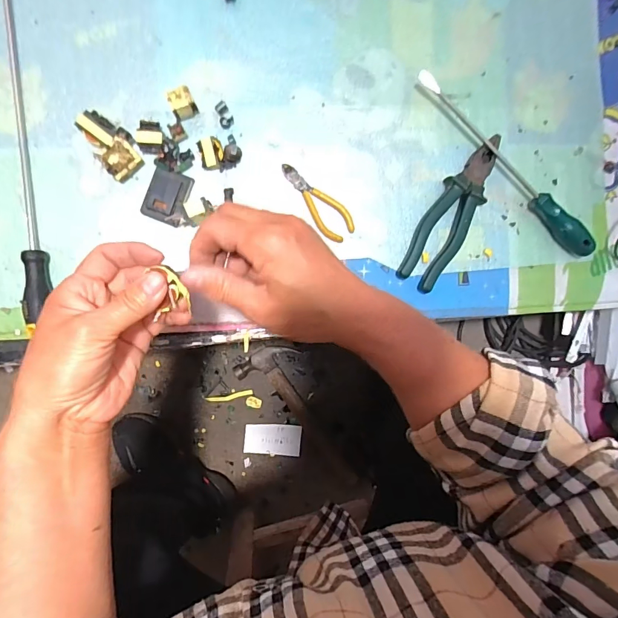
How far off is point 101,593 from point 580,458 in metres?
0.33

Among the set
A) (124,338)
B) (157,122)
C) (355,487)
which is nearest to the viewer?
(124,338)

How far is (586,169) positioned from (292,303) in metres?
0.47

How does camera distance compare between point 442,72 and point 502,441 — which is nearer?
point 502,441

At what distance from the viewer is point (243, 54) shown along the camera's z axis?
449mm

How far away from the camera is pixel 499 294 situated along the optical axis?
48.6 centimetres

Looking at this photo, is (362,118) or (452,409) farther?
(362,118)

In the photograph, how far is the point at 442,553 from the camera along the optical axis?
0.863 feet

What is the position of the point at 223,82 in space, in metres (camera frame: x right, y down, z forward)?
(-0.097, -0.256, 0.447)

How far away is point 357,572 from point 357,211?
354mm

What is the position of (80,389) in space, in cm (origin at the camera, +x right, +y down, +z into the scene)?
(-13.8, 4.9, 23.9)

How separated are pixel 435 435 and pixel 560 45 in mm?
510

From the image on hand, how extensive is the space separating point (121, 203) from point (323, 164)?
23.2 centimetres

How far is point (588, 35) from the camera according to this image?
49.1 cm

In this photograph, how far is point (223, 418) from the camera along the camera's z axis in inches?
29.63

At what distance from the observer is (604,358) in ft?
2.23

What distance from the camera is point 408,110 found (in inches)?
18.23

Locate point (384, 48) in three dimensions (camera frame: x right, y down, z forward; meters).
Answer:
(0.088, -0.304, 0.460)

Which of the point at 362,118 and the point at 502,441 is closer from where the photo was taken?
the point at 502,441

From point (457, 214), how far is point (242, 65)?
301 mm

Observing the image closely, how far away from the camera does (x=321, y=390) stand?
0.77 m

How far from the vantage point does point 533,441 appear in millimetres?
253

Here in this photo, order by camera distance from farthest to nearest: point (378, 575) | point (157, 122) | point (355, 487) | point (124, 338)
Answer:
point (355, 487) > point (157, 122) > point (124, 338) > point (378, 575)
